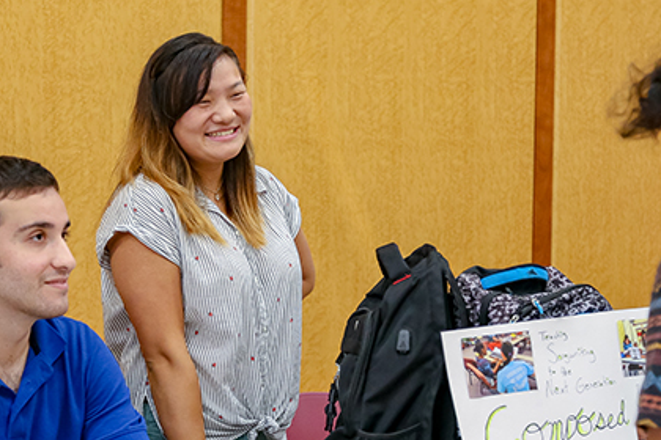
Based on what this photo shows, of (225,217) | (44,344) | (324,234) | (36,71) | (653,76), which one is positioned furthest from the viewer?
(324,234)

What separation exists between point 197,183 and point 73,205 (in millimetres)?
1138

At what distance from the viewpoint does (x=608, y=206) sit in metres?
4.62

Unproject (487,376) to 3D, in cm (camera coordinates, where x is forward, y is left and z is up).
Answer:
(189, -28, -28)

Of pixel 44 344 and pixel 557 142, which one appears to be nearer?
pixel 44 344

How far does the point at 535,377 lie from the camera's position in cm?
191

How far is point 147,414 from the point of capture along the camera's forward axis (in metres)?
2.24

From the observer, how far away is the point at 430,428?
1899 mm

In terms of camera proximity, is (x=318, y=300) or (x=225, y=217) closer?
(x=225, y=217)

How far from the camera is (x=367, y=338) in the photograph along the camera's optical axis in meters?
1.96

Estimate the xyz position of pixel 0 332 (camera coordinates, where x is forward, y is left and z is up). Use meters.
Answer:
(1.89, 0.59, -0.20)

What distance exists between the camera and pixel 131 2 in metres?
3.45

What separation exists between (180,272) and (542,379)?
76 cm

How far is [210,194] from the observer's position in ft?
7.64

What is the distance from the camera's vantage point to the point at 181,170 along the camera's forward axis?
229cm

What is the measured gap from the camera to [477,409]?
6.14 ft

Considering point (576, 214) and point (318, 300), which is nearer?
point (318, 300)

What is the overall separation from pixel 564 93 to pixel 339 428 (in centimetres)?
279

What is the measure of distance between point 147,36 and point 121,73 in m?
0.16

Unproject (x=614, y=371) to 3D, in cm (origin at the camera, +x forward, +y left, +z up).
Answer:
(198, -53, -28)

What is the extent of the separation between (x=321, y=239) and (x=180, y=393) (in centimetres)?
180

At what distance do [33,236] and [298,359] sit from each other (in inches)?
29.4

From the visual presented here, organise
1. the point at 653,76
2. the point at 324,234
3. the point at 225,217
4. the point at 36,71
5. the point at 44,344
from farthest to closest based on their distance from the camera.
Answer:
the point at 324,234, the point at 36,71, the point at 225,217, the point at 44,344, the point at 653,76
